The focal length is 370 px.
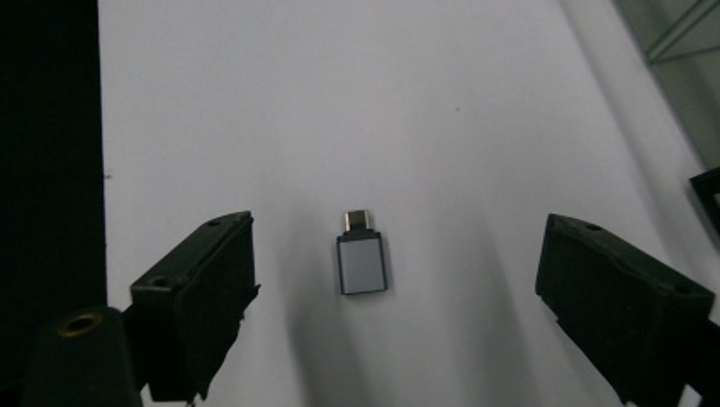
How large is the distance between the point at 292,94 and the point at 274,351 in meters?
0.092

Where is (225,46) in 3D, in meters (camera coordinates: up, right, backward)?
(0.063, -0.054, -0.148)

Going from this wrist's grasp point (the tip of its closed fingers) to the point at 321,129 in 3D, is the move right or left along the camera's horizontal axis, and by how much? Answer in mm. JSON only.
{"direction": "left", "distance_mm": 23}

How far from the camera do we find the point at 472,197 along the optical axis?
12.5 cm

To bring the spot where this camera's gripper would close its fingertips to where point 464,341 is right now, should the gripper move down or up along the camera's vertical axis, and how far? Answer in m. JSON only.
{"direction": "down", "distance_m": 0.036}

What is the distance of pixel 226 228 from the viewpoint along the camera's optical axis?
8.1cm

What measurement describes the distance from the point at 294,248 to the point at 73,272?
3.05 inches

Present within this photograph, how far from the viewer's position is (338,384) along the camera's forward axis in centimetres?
11.1

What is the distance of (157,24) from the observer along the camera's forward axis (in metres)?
0.154

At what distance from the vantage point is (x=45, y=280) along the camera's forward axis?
12.6cm

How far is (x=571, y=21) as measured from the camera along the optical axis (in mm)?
143

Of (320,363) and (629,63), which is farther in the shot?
(629,63)

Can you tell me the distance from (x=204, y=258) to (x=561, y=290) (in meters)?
0.077

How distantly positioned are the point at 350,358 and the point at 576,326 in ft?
0.209

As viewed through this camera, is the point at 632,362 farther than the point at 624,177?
No

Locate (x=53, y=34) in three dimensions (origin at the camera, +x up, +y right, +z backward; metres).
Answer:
(0.072, -0.131, -0.157)

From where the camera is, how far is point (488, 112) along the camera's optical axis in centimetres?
13.3

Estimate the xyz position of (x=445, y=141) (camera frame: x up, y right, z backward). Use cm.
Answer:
(2.2, 3.1, -13.1)

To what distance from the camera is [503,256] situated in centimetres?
11.9

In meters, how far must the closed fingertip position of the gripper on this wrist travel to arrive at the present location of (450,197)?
0.027

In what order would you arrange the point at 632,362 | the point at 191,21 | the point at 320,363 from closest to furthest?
the point at 632,362
the point at 320,363
the point at 191,21

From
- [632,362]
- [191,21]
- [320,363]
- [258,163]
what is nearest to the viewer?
[632,362]

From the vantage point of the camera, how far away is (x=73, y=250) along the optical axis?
12.9 centimetres

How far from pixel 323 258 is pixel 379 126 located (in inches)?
2.03

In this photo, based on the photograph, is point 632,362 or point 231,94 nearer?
point 632,362

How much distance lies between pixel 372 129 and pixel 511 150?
49 millimetres

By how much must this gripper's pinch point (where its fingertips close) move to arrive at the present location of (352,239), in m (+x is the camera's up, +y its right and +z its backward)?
(-0.005, -0.011, -0.003)
